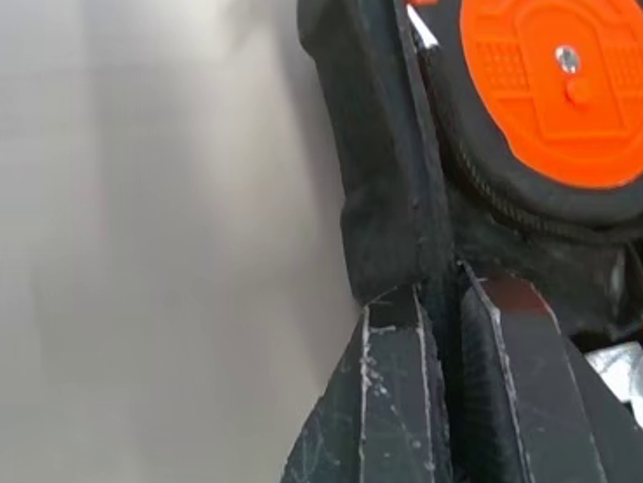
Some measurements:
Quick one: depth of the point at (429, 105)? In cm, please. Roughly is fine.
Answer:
11 cm
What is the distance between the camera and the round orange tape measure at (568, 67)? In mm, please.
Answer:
113 mm
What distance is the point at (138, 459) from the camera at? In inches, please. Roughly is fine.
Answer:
4 in
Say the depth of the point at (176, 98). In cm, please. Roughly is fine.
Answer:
12 cm
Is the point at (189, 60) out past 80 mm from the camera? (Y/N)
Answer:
Y
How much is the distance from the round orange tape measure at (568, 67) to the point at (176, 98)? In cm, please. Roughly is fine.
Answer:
7 cm
